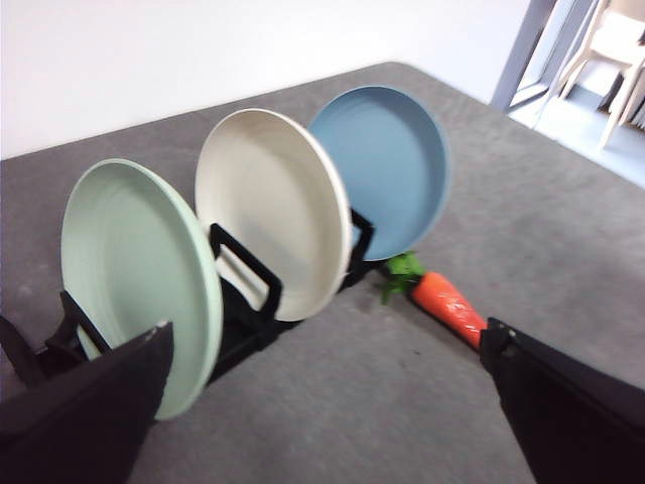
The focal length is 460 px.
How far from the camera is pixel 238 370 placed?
1.444 feet

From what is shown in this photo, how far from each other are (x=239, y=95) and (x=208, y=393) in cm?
57.9

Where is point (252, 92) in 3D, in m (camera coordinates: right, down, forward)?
(-0.143, -0.278, 0.846)

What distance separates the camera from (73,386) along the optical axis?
0.301 ft

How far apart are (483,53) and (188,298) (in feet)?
4.524

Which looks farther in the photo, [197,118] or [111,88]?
[197,118]

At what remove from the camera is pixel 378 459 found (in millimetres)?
396

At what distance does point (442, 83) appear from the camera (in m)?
1.039

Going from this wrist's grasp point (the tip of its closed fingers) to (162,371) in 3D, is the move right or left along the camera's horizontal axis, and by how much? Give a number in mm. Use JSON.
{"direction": "left", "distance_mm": 44}

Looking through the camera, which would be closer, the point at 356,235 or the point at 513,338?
the point at 513,338

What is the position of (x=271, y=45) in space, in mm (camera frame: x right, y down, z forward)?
(-103, -348, 812)

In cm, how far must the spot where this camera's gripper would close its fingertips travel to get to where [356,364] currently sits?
34.6

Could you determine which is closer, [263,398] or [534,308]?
[263,398]

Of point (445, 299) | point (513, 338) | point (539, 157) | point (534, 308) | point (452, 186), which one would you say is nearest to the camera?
point (513, 338)

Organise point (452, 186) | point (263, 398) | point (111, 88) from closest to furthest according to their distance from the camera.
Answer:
point (263, 398), point (111, 88), point (452, 186)

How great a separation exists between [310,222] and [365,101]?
204 millimetres

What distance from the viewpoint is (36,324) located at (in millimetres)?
445

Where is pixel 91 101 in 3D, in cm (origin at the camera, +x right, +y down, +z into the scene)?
(-33.4, -19.8, 64.4)

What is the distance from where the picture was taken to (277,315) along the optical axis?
446 millimetres

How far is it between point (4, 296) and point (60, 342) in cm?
11.8

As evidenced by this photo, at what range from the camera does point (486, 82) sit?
160.5 centimetres

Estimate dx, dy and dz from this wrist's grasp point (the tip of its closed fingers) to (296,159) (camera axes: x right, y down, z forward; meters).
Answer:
(-0.030, -0.101, 0.273)

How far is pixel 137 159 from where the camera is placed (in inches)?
25.83

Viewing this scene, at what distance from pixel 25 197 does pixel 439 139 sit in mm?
499

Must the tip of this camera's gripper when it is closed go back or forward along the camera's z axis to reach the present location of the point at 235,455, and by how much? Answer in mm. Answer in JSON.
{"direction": "forward", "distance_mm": 250}

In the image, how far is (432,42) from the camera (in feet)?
3.871

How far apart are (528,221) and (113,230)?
569 mm
